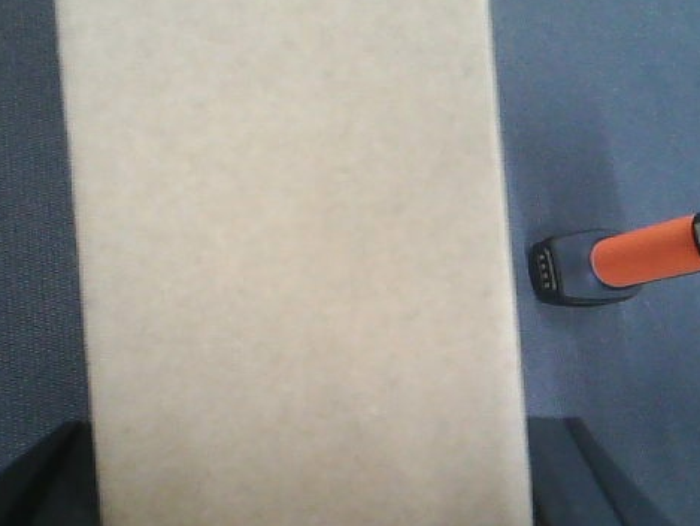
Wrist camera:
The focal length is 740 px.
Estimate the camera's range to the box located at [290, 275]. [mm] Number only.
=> 76
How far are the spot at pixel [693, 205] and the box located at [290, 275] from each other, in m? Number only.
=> 0.570
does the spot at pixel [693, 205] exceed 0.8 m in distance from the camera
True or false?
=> False
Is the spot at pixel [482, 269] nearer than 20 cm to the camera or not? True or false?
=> True
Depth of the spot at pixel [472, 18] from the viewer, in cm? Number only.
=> 8.1
